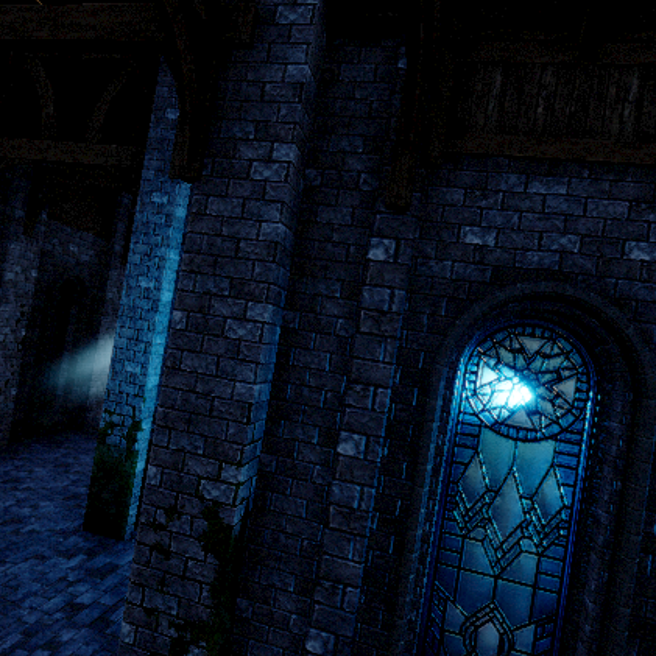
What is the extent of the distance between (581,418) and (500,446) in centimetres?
81

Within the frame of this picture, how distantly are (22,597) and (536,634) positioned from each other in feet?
20.3

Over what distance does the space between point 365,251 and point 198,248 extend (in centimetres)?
166

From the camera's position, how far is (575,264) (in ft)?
15.4

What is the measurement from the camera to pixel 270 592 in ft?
16.6

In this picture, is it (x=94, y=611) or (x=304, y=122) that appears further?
(x=94, y=611)

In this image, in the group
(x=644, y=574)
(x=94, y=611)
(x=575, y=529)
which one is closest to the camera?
(x=644, y=574)

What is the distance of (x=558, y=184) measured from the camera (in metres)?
4.75

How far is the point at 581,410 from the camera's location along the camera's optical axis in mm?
4971

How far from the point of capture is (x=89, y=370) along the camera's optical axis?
15.0m

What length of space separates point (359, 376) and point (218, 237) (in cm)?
194

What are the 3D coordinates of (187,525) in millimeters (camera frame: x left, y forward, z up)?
(1353, 4731, -1894)

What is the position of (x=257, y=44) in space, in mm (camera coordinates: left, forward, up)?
(698, 4870, 2792)

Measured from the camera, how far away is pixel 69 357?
1418 cm

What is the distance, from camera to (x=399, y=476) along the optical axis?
4874 millimetres

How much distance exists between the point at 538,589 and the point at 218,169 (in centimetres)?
517

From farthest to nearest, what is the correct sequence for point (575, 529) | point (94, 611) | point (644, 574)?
point (94, 611) > point (575, 529) > point (644, 574)

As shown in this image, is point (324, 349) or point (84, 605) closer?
point (324, 349)

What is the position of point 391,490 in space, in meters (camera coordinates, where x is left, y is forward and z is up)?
(-0.61, 4.88, -1.57)

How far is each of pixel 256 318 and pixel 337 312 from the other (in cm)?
86

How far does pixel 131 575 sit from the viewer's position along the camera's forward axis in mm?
4823

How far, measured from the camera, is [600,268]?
464cm

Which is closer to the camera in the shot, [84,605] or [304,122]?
[304,122]
